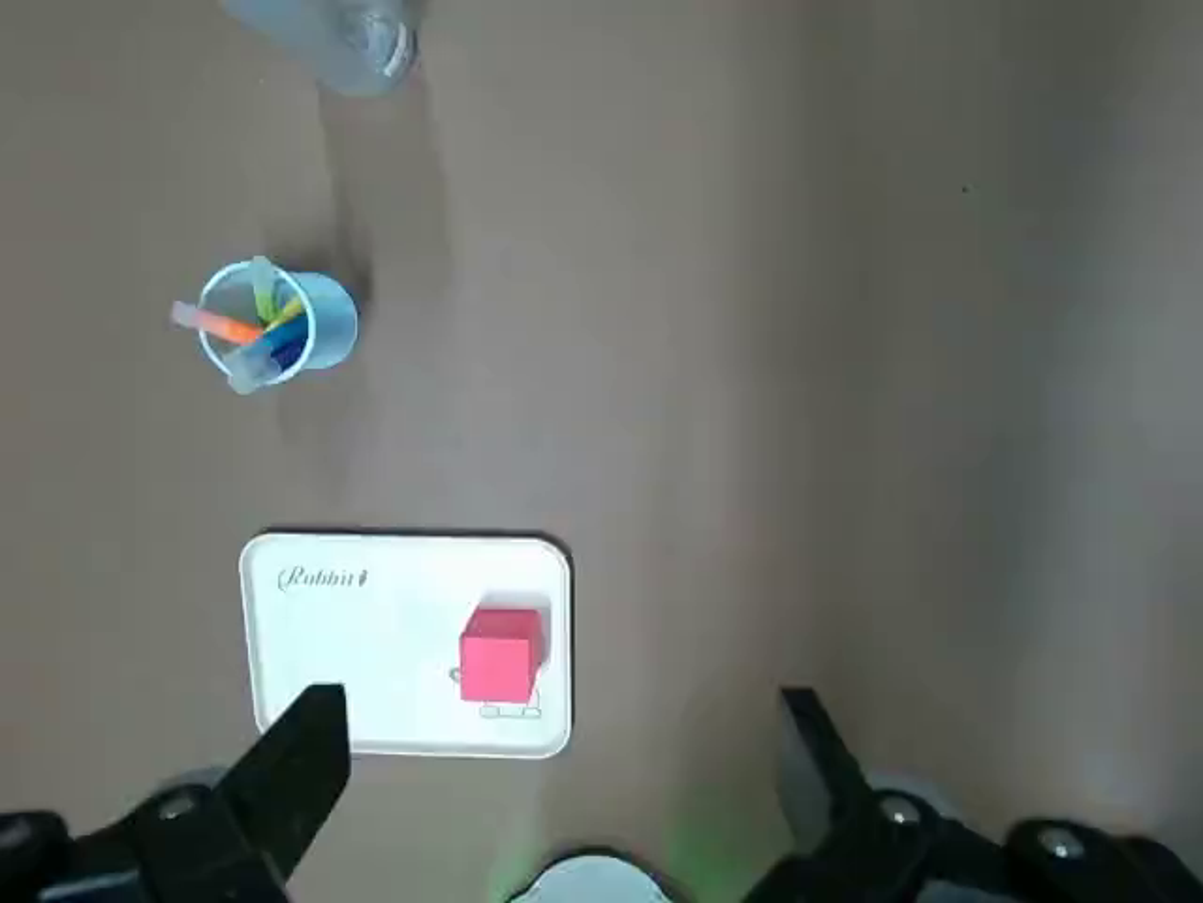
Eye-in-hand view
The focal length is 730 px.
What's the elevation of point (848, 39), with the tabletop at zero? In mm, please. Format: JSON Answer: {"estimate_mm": 0}
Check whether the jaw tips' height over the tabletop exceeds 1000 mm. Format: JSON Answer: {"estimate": false}
